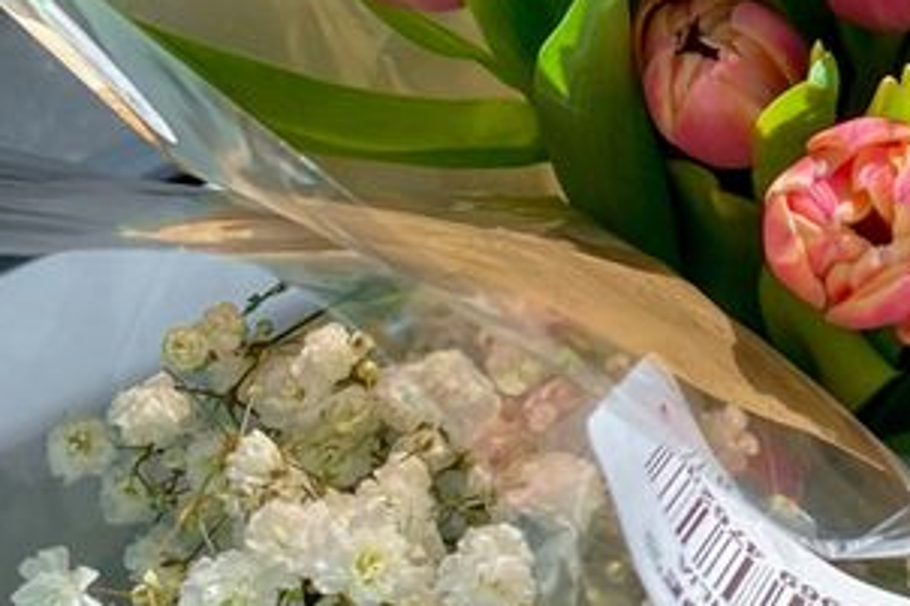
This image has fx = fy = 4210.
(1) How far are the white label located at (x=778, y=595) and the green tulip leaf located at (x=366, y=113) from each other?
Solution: I get 4.9 in.
